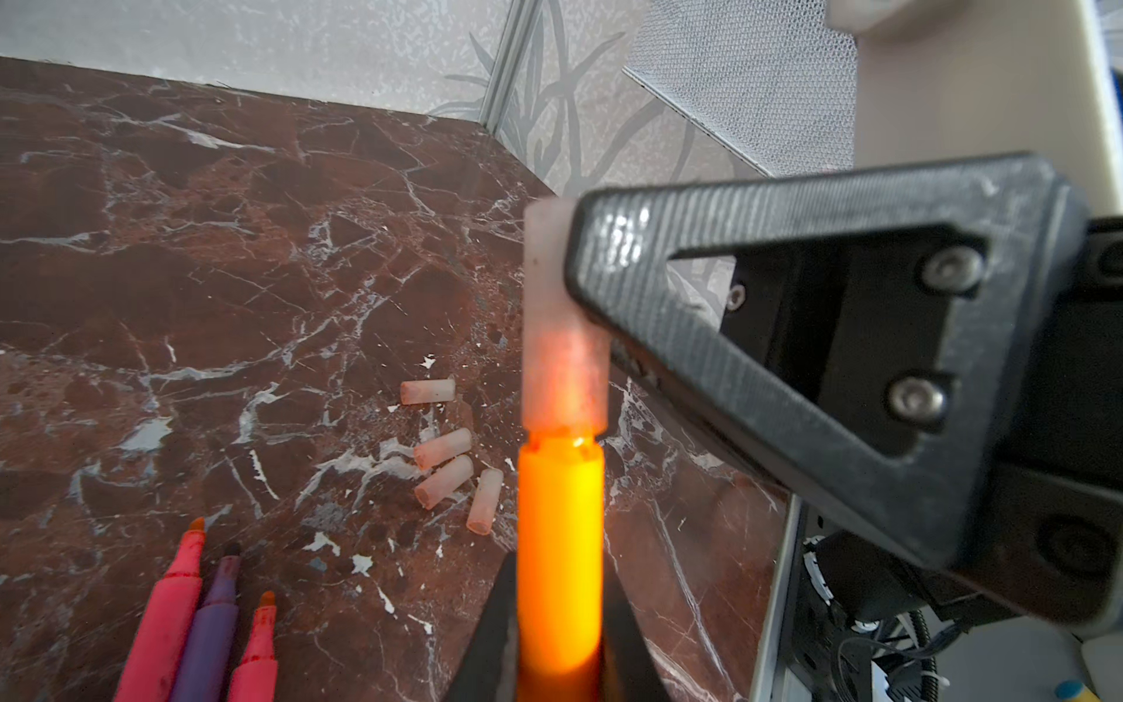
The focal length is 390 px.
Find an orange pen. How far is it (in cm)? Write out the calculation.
Location: (559, 566)
Endpoints: (520, 449), (602, 452)
Apparent size = √((602 − 520)² + (452 − 449)²) = 82 px
True size ≈ 1.3 cm
Depth = focal length × true size ÷ apparent size = 390 × 1.3 ÷ 82 = 6.2 cm
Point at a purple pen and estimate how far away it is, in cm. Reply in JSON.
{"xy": [200, 674], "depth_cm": 15.2}
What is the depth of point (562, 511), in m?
0.062
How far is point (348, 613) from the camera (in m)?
0.193
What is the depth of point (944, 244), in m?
0.066
